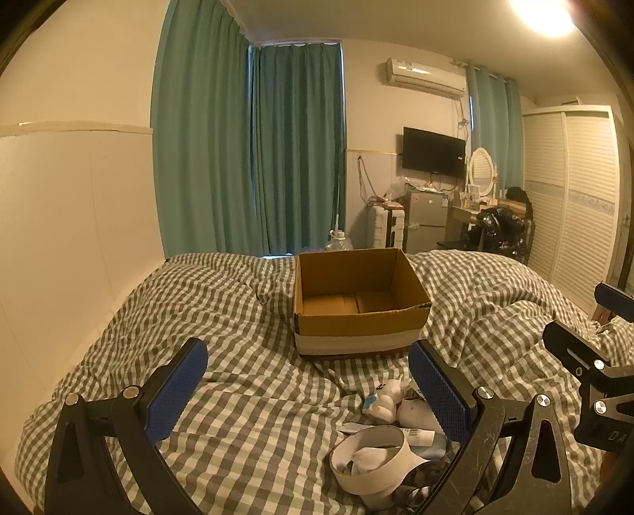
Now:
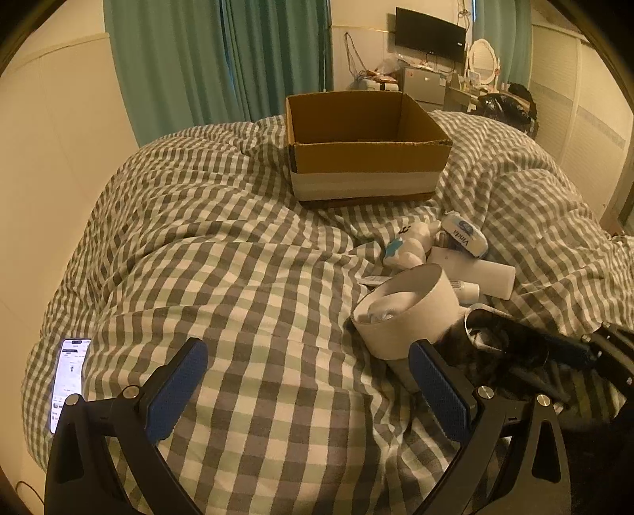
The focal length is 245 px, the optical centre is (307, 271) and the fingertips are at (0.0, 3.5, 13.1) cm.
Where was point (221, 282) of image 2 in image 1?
[235, 423]
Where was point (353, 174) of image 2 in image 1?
[345, 338]
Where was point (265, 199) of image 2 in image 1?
[272, 353]
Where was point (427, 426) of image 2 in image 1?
out of view
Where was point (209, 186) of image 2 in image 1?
[228, 337]
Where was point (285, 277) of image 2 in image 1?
[281, 424]
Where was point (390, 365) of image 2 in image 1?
[354, 494]
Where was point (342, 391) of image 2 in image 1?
[309, 500]
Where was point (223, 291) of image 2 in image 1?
[237, 430]
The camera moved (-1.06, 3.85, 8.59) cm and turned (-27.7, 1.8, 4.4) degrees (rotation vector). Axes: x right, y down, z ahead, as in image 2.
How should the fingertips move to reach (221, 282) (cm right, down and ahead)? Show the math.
Same point in image 1: (235, 423)
Lens distortion: too large to triangulate
Estimated depth ≈ 16.5 cm
Right of the camera ≈ -6.1 cm
Down from the camera ≈ 0.8 cm
Offset = (right, down, depth) - fingertips = (-6.1, 0.8, 16.5) - (0.0, 3.5, 13.1) = (-6.1, -2.7, 3.4) cm
Between the fingers? no
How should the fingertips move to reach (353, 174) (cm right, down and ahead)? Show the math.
Same point in image 1: (345, 338)
Lens distortion: too large to triangulate
Estimated depth ≈ 28.9 cm
Right of the camera ≈ 5.8 cm
Down from the camera ≈ -12.2 cm
Offset = (right, down, depth) - fingertips = (5.8, -12.2, 28.9) - (0.0, 3.5, 13.1) = (5.8, -15.7, 15.8) cm
Between the fingers? no
